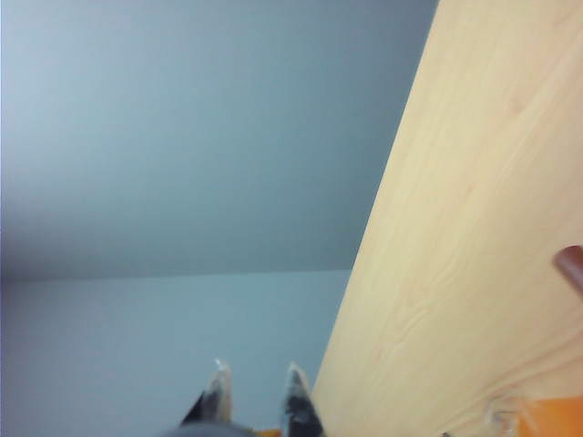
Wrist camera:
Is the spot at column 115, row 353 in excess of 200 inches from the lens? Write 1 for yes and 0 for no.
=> 0
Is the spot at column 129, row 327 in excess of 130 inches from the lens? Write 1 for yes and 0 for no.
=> 0
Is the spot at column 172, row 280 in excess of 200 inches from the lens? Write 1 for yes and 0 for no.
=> 0
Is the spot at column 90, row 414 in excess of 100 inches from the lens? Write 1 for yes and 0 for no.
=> 0
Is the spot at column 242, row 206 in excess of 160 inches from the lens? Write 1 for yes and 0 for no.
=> 0
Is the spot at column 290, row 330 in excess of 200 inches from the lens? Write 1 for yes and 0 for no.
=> 0
